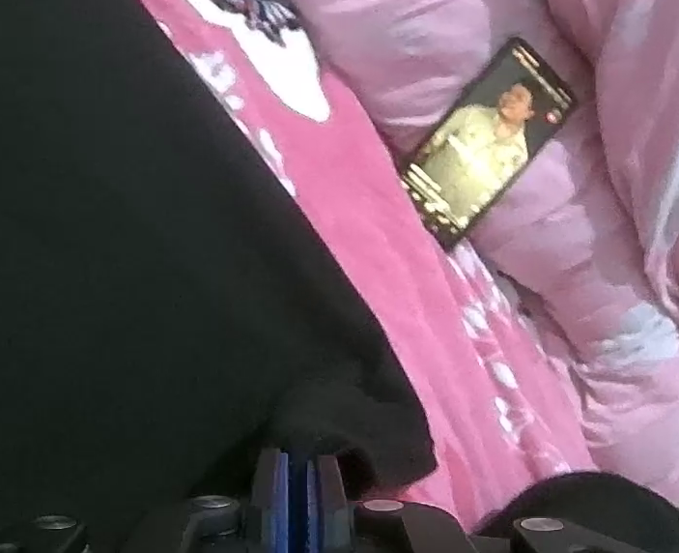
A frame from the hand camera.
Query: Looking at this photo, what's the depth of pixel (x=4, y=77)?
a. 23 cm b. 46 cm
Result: a
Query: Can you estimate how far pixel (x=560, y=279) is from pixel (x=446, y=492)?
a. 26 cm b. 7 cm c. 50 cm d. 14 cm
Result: a
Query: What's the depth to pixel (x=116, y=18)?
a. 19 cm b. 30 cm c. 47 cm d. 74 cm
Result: b
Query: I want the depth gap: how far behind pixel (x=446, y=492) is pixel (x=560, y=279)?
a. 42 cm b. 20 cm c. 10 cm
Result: b
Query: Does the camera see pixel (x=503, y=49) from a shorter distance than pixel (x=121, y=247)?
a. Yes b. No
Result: b
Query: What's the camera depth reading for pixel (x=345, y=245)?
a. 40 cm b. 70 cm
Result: a
